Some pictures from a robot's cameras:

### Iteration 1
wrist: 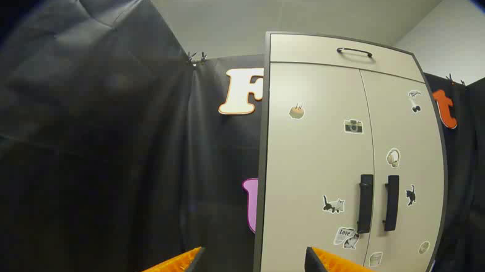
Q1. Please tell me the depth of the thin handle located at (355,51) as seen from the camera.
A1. It's 0.490 metres away.

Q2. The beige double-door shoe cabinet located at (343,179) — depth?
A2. Close to 0.380 metres.

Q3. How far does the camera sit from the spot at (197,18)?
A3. Maybe 1.747 metres.

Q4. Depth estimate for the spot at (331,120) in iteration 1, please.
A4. 0.428 metres, roughly.


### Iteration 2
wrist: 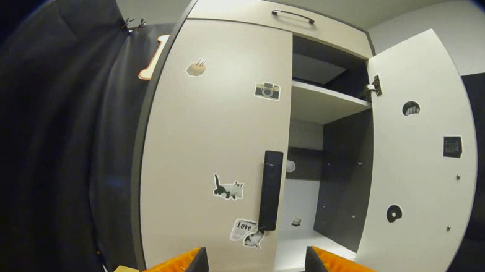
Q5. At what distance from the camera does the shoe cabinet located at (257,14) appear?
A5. I'd say 0.409 metres.

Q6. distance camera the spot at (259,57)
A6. Its depth is about 0.377 metres.

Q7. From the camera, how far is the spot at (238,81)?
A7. 0.358 metres from the camera.

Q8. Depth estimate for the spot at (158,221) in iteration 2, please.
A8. The spot at (158,221) in iteration 2 sits about 0.287 metres away.

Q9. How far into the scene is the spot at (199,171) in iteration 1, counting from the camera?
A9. Maybe 0.910 metres.

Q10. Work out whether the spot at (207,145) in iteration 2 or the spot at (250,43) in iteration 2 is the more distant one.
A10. The spot at (250,43) in iteration 2.

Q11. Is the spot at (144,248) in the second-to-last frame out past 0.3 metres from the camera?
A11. Yes.

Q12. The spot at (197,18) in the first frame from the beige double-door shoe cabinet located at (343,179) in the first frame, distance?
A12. About 2.192 metres apart.

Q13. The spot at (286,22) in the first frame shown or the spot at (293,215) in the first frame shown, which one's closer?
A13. That would be the spot at (293,215) in the first frame shown.

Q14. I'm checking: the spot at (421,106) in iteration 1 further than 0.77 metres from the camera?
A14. No.

